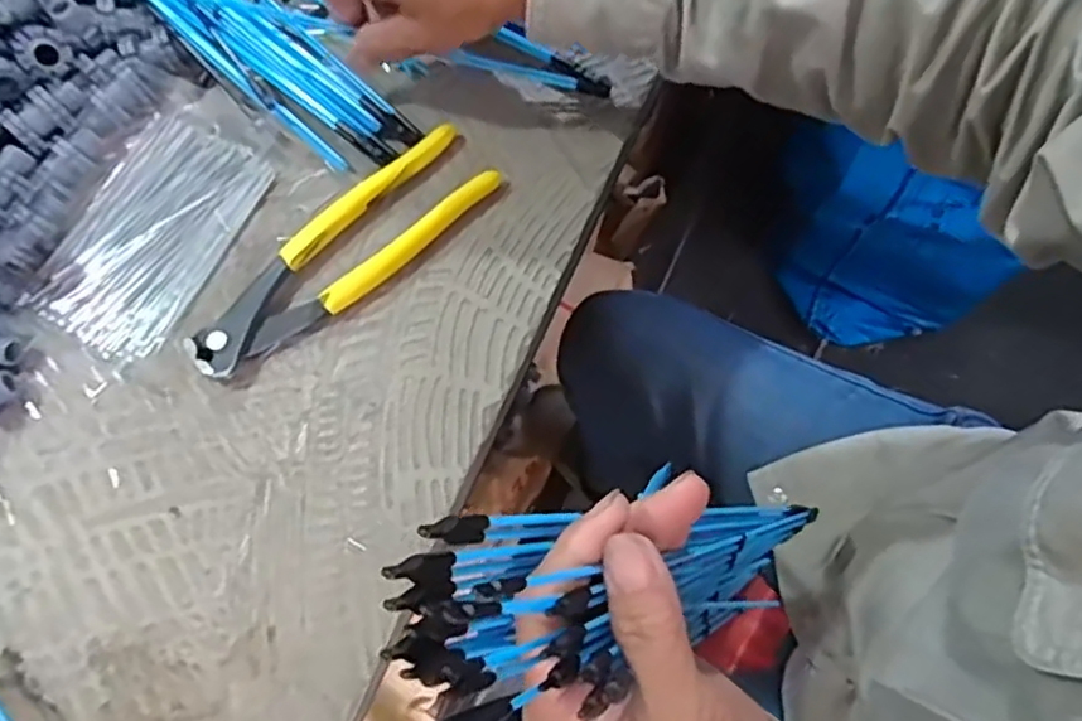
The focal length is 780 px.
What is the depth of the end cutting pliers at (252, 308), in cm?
38.4
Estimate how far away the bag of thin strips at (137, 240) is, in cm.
39.8
